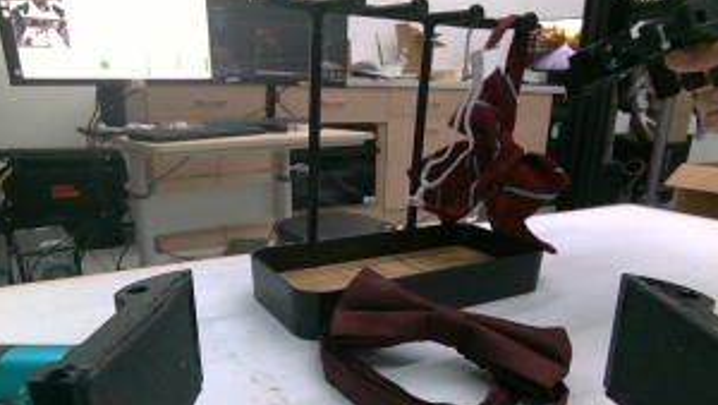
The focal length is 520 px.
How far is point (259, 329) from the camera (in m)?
0.31
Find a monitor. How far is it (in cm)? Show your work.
Location: (82, 34)
Opposite edges: (2, 37), (208, 32)
Apparent span = √((208 − 2)² + (37 − 32)²) = 206 px
True span ≈ 58.0 cm
Depth = focal length × true span ÷ apparent span = 520 × 58.0 ÷ 206 = 146.4 cm
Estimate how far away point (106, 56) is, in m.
1.49
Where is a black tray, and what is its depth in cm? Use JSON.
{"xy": [465, 283], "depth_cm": 34.1}
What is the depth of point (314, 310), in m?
0.29
